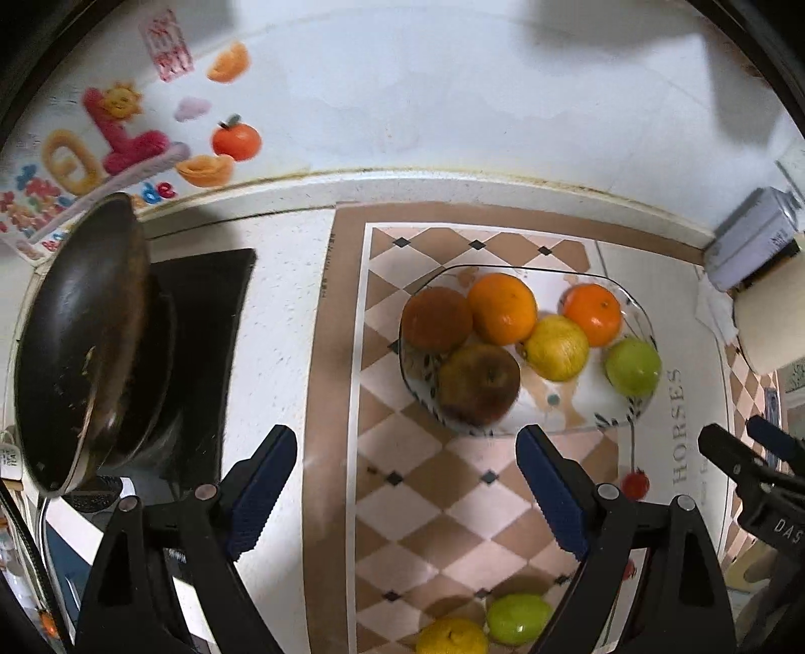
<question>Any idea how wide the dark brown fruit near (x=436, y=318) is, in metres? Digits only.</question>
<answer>0.056</answer>
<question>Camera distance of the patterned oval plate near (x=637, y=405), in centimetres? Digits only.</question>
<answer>23.9</answer>
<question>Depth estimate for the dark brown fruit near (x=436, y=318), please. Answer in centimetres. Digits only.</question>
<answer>23.0</answer>
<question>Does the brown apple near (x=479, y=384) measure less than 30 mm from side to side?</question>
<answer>no</answer>
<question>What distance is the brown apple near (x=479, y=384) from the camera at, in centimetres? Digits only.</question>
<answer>20.9</answer>
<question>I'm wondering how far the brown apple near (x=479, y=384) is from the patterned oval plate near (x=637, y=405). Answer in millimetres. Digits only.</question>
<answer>184</answer>
